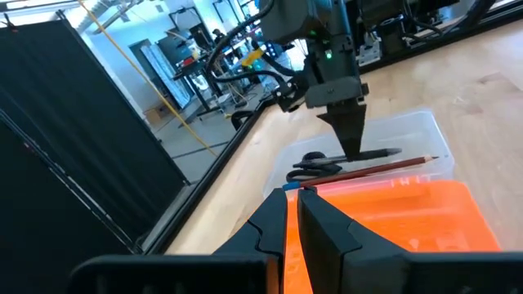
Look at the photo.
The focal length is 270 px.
### A gripper heading camera-right to come level with the reddish pencil at pixel x=384, y=166 halts here. Which error is this, overshot or stopped short?
Stopped short.

### If the right side of the image is trimmed away right up to the gripper, is the reddish pencil at pixel x=384, y=166 removed?
Yes.

### To hide the dark pen at pixel x=372, y=153, which half of the photo should you cover, the left or right?
Right.

